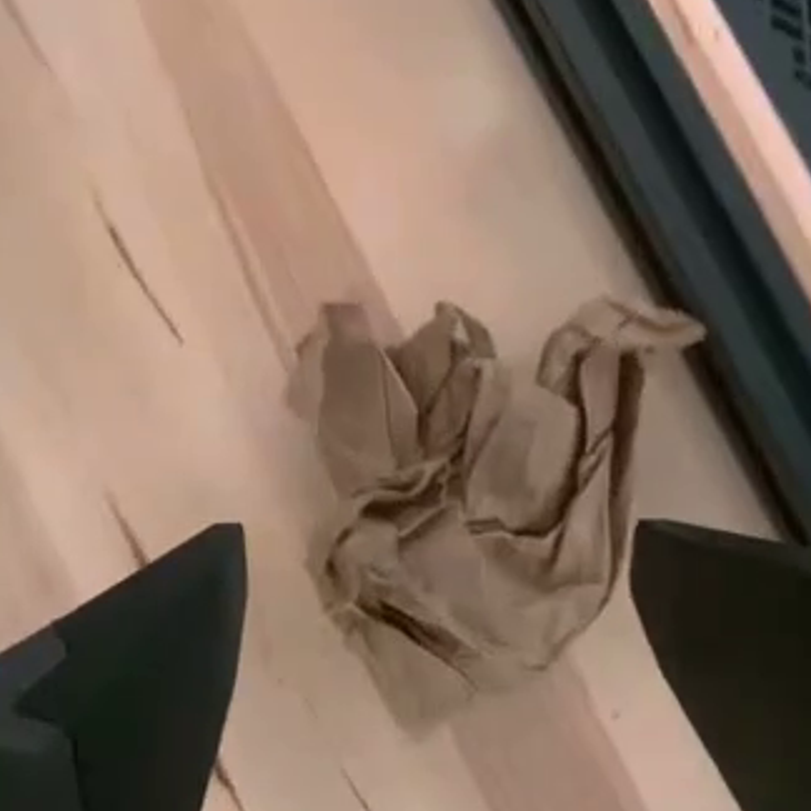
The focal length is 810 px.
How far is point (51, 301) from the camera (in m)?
0.180
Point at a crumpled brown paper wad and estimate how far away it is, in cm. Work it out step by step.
Position in the image: (471, 486)
Opposite edges: (493, 338), (500, 691)
Size in the image = √((500 − 493)² + (691 − 338)²) = 353 px
Real size ≈ 7.5 cm
Depth = focal length × real size ÷ size in the image = 810 × 7.5 ÷ 353 = 17.2 cm
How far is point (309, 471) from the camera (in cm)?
17.6
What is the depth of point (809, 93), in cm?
38.5
